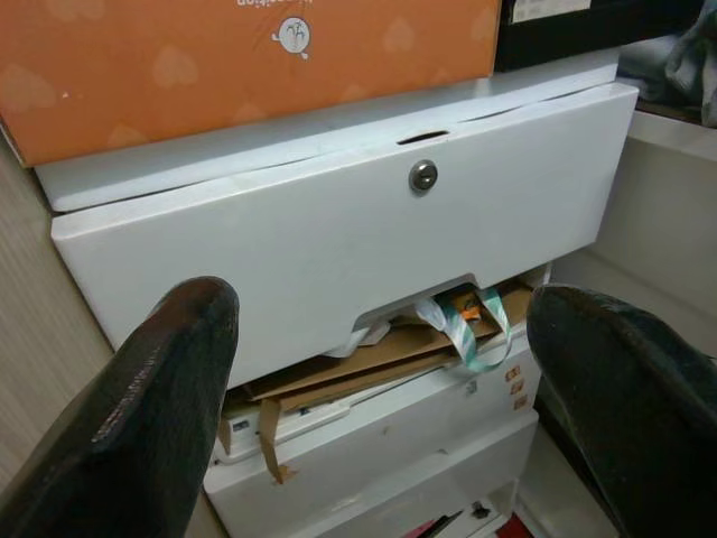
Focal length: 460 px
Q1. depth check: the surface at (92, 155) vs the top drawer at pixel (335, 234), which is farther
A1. That's the top drawer at pixel (335, 234).

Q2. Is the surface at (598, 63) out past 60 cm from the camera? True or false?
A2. False

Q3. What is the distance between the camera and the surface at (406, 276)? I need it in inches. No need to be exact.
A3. Depth: 13 in.

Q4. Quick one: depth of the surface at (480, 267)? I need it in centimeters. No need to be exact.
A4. The depth is 37 cm.

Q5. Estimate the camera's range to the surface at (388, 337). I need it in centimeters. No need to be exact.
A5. I'd estimate 43 cm.

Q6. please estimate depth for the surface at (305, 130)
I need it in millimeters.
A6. Somewhere near 266 mm.

